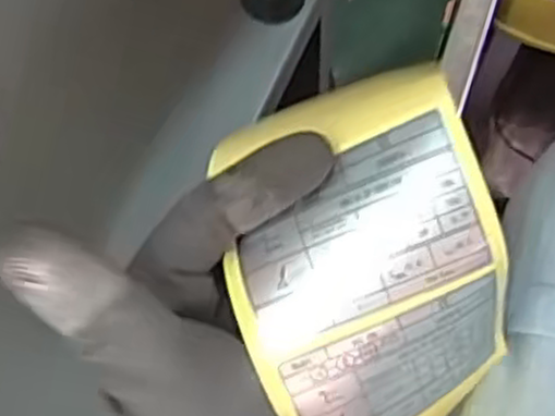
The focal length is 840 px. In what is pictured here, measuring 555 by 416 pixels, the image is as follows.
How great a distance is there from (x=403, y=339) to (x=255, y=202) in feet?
0.20

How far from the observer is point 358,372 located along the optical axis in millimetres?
257

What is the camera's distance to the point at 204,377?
0.23 meters

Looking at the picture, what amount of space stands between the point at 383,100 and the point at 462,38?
29.0 centimetres

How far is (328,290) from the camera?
0.889 ft

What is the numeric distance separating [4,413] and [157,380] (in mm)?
103

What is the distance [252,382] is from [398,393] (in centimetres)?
5.0

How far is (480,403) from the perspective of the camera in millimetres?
311

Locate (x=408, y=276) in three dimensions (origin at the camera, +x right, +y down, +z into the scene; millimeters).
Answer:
(39, 20, 247)

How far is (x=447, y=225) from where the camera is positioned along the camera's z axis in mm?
245

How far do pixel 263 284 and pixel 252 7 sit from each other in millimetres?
138

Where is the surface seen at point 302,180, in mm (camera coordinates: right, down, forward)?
(8, -8, 250)

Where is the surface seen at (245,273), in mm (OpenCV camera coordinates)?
(-10, 21, 259)

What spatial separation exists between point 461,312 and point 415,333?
0.052 ft

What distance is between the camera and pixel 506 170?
1063 mm

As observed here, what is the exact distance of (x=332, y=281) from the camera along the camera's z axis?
0.893ft

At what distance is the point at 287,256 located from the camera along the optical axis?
0.26m

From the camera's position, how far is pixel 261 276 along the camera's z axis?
257mm
